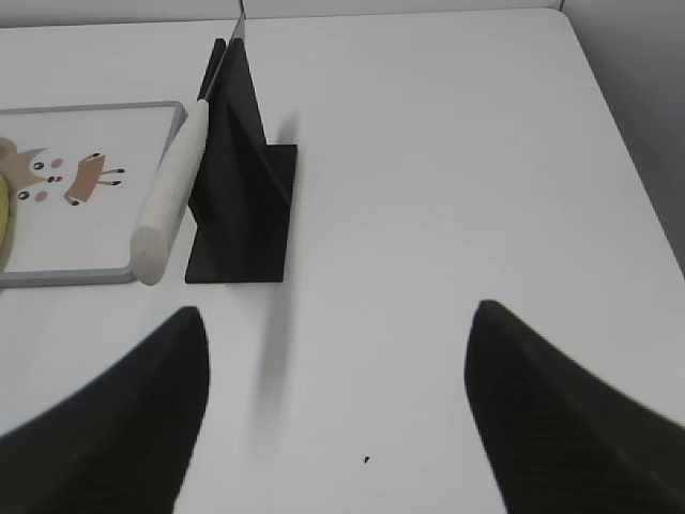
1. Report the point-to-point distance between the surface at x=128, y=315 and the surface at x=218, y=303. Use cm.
6.9
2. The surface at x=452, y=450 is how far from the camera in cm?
33.3
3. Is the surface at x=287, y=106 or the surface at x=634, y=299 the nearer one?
surface at x=634, y=299
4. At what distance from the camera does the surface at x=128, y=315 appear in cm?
40.7
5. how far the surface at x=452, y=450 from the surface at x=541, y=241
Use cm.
18.5
